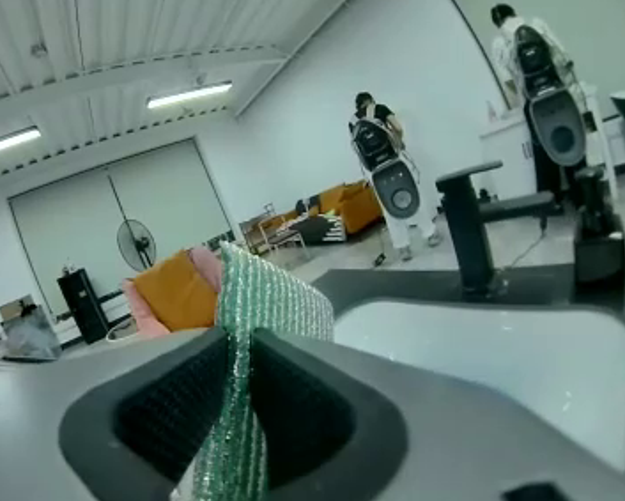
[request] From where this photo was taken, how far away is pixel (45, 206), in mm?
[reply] 2668 millimeters
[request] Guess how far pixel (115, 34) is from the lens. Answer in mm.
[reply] 1361 millimeters
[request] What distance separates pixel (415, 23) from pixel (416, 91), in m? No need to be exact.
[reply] 0.70 meters
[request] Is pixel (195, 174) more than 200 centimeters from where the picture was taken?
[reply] Yes
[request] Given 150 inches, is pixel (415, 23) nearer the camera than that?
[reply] Yes
